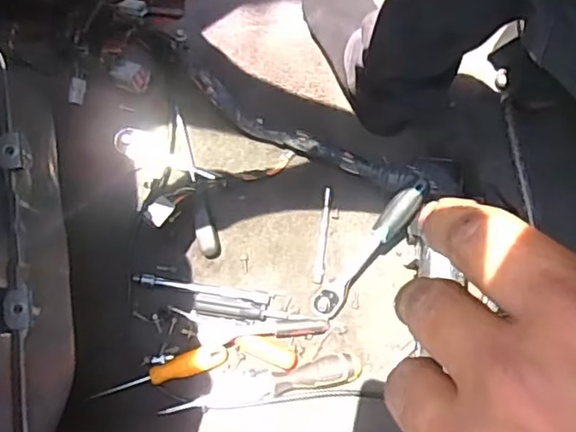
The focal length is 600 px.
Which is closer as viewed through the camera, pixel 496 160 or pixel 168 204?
pixel 168 204

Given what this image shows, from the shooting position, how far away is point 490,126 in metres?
0.76

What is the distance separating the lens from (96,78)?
744mm

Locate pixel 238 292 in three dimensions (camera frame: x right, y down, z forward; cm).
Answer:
(-6.1, 9.4, 73.1)

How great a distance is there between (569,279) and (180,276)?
635 mm

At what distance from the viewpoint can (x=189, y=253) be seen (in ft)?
2.44

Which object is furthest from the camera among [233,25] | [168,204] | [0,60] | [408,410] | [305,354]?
[233,25]

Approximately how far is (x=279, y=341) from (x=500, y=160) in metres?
0.36

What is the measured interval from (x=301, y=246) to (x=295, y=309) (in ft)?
0.26

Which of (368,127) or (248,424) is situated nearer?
(248,424)

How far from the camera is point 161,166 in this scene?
727 millimetres

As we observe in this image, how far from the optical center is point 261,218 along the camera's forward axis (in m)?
0.75

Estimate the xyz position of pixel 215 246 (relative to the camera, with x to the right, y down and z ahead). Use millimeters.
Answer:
(-89, 37, 732)

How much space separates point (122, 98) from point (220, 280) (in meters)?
0.26

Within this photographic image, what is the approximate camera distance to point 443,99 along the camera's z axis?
76.6 cm

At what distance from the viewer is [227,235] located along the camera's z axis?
0.75m

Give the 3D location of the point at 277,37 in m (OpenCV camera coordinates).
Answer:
(-0.014, -0.240, 0.804)

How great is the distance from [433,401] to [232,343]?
58.0cm

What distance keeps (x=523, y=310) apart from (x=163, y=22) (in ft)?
2.65

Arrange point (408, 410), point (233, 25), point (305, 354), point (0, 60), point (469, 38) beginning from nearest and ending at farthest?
point (408, 410), point (0, 60), point (469, 38), point (305, 354), point (233, 25)

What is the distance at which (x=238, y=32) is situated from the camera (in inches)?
31.56

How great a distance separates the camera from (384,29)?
1.831 feet
